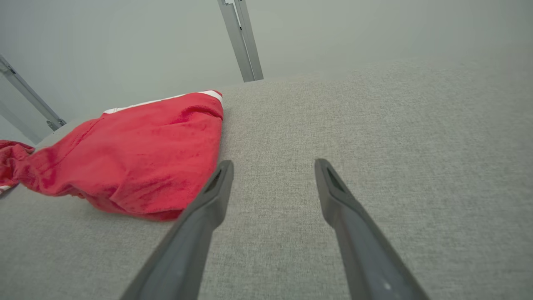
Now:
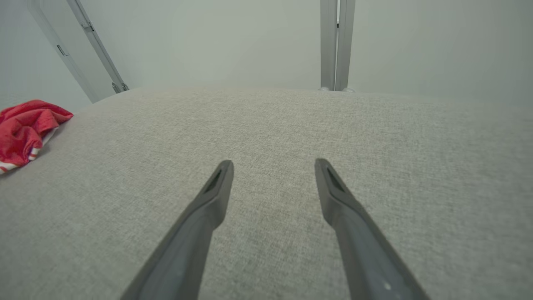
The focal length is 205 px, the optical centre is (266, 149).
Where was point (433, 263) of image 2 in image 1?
[263, 139]
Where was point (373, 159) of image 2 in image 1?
[248, 110]
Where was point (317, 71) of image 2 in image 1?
[237, 68]
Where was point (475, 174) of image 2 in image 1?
[291, 103]
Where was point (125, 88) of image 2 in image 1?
[63, 123]
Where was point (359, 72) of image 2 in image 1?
[268, 63]
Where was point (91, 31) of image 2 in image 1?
[13, 73]
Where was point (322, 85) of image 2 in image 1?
[244, 78]
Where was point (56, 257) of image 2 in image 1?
[81, 205]
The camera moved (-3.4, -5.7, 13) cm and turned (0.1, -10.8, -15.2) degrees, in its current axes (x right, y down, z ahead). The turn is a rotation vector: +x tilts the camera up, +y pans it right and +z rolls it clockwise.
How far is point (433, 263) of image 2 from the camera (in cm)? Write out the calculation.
In image 1: (263, 139)
Lens distortion: too large to triangulate
Estimated depth ≈ 9.0 cm
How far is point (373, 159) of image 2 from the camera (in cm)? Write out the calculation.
In image 1: (248, 110)
Lens distortion: small
With the camera's turn undone = (248, 110) rotated by (-0.1, 10.8, 15.2) degrees = (297, 112)
Shift in x = 297 - 373 = -76 px
Pixels from centre = 297 - 266 = 31 px
Depth = (focal length · move right - pixels from centre · move ahead) / shift = (205 · (-3.4) - 31 · 13) / (-76) = (-697 - 403) / (-76) = -1100 / (-76) = 14.5 cm
